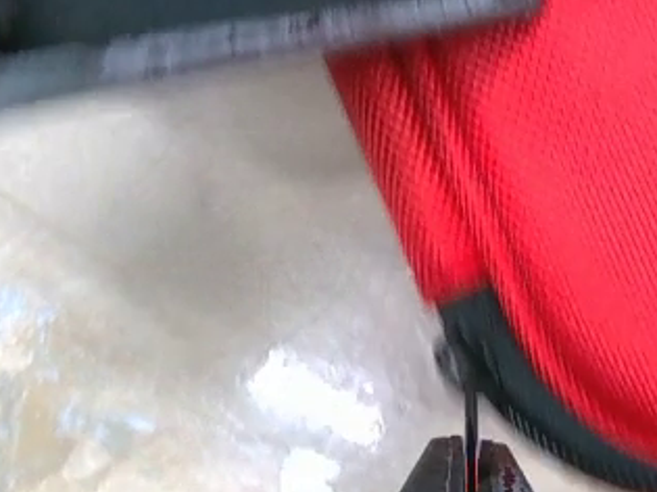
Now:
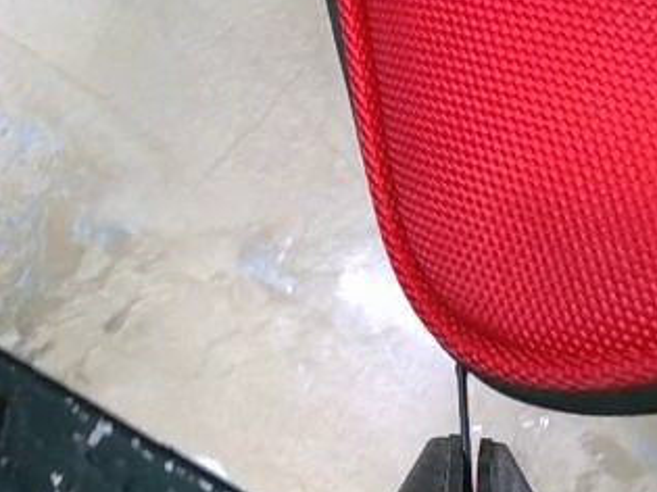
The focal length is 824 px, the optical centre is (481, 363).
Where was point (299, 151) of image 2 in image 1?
[367, 354]
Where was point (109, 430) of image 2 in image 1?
out of view
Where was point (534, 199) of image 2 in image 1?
out of view
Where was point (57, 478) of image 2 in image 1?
out of view
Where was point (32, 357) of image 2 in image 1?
out of view
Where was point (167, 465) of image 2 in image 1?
out of view
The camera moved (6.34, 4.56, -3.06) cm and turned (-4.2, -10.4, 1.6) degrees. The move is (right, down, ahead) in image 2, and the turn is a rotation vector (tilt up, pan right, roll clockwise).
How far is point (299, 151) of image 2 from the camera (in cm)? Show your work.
Match in image 1: (367, 354)
Lens distortion: small
Corrected for the turn = (367, 354) rotated by (4.2, 10.4, -1.6) degrees = (516, 295)
Disparity in x = 516 - 299 = 217 px
Pixels from centre = 516 - 481 = 35 px
Depth = (focal length × move right - pixels from centre × move ahead) / disparity = (824 × 6.34 - 35 × (-3.06)) / 217 = (5224.16 - (-107.1)) / 217 = 5331.26 / 217 = 24.6 cm
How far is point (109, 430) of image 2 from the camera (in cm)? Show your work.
Match in image 1: out of view, so can't triangulate
Depth ≈ 27.3 cm
